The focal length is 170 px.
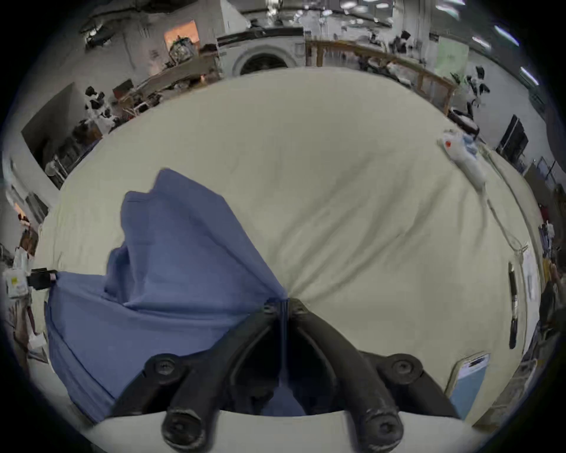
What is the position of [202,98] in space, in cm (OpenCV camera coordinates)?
(-26.8, -42.7, 40.5)

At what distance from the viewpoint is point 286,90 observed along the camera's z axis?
336 mm

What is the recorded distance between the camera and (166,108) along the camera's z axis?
43.6cm

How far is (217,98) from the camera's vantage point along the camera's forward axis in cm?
37.0

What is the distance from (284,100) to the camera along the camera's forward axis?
29.8 cm

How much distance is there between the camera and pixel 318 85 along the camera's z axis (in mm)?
358

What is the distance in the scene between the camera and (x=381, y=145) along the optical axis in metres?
0.20

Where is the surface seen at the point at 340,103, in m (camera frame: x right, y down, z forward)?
(0.123, -0.264, 0.282)

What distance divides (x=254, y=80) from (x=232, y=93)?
161 mm

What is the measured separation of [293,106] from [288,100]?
1.60 inches

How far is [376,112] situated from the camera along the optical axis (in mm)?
262

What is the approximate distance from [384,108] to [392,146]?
18.5 cm

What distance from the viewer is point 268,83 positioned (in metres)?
0.40

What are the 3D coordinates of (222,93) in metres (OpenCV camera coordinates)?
(-0.191, -0.422, 0.396)

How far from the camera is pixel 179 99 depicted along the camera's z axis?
482mm
